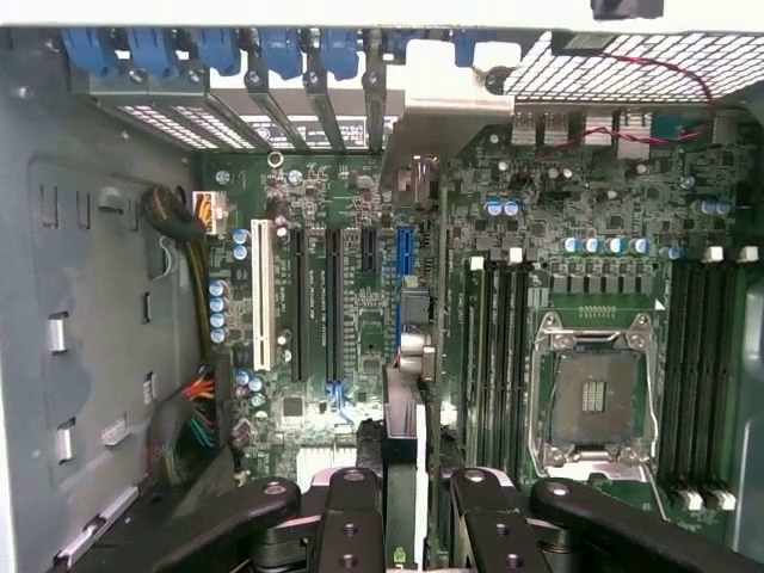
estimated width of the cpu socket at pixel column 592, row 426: 2.9 in.
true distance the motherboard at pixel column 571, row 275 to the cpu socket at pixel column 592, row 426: 3.7 in.
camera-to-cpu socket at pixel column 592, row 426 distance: 11.2 in.
